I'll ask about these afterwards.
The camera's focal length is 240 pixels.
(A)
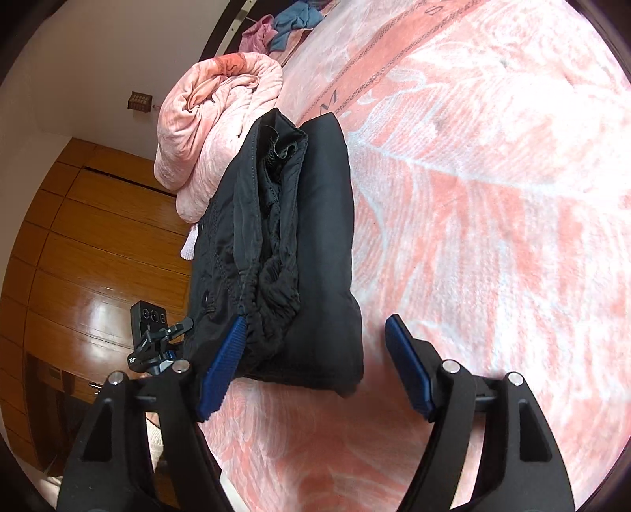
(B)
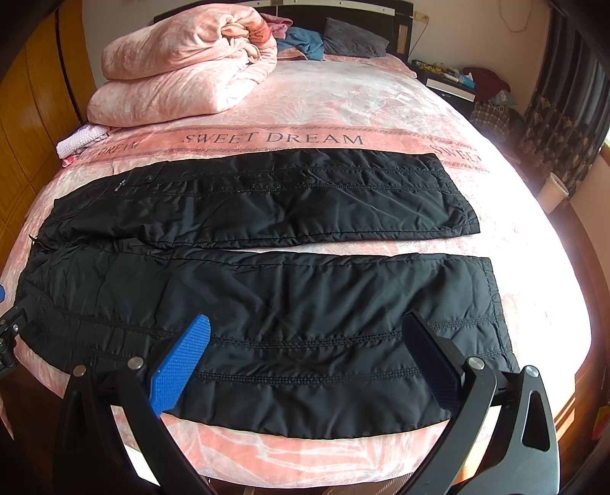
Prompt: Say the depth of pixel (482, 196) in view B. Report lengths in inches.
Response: 14.6 in

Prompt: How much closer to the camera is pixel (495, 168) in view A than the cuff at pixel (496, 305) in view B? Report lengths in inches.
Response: 5.9 in

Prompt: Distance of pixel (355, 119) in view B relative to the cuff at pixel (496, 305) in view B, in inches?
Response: 19.8 in

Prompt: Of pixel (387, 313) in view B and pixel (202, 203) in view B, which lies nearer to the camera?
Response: Pixel (387, 313) in view B

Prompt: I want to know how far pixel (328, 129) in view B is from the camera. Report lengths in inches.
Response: 18.5 in

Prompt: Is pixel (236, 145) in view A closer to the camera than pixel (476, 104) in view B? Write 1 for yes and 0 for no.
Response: 1

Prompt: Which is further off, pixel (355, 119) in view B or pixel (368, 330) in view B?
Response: Pixel (355, 119) in view B

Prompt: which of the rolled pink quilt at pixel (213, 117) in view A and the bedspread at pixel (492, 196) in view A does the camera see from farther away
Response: The rolled pink quilt

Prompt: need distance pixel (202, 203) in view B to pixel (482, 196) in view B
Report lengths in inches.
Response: 20.4 in

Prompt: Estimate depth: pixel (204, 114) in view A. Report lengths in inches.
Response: 22.9 in

